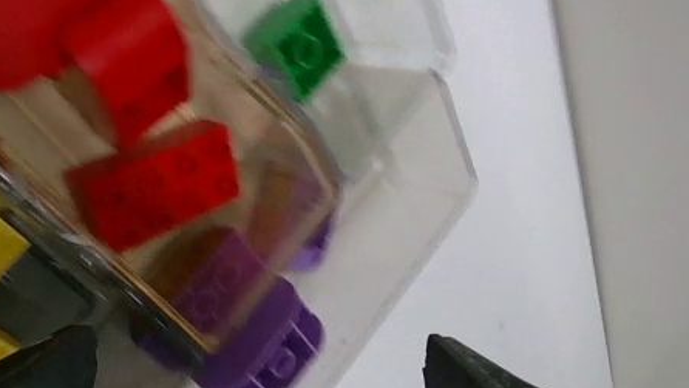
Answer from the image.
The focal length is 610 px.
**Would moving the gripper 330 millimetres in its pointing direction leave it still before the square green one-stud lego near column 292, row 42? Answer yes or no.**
no

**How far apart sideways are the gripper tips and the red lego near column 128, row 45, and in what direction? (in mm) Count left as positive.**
+41

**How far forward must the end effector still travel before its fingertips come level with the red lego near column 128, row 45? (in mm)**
90

